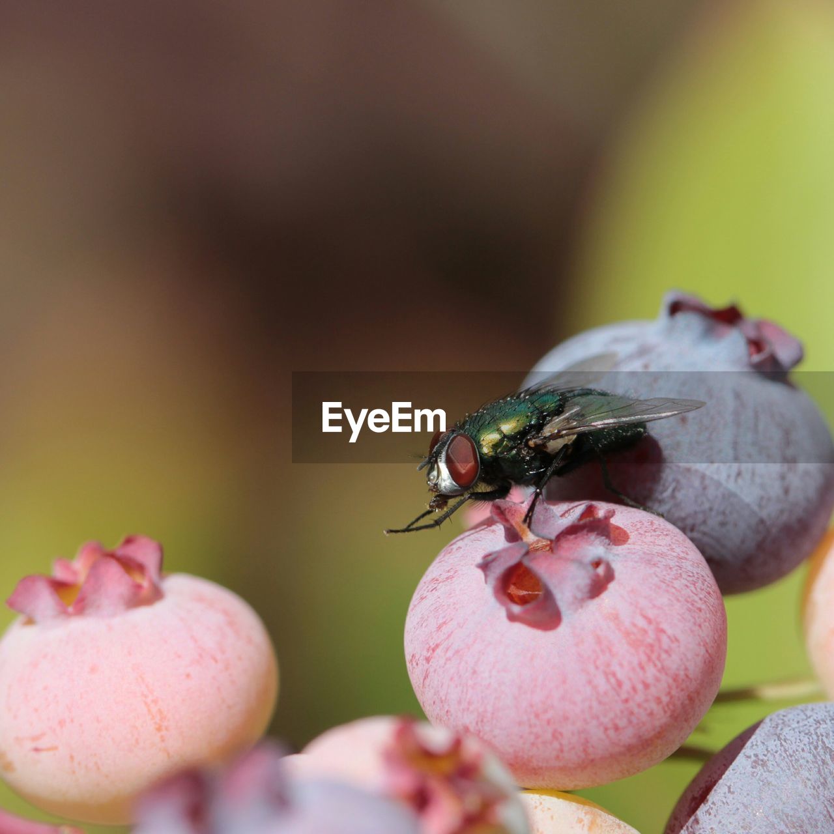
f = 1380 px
Input: What distance is pixel 528,416 from the camera at? Reply in plain English.
Output: Relative to the camera, pixel 528,416 sits at a depth of 6.8 centimeters.
Input: The unripe blueberry at 568,641 is how far from the camera? Reply in plain English.
Output: The depth at the unripe blueberry at 568,641 is 5.4 centimeters.
Input: what depth is pixel 238,691 at
Reply in plain English.
Output: The picture puts pixel 238,691 at a depth of 6.2 centimeters.
Input: Please report the distance between the lens and pixel 602,653. Reply in plain English.
Output: Pixel 602,653 sits 5.4 centimeters from the camera.
Input: Pixel 710,526: more than 4 centimeters from the lens or not?
Output: Yes
Input: How far is pixel 238,691 away from the unripe blueberry at 568,641? Reply in plain English.
Output: Measured in 3D, the distance from pixel 238,691 to the unripe blueberry at 568,641 is 1.7 centimeters.
Input: Using depth, how far is pixel 528,416 from pixel 710,526? Reply in plain English.
Output: From pixel 528,416 to pixel 710,526 it is 1.0 centimeters.
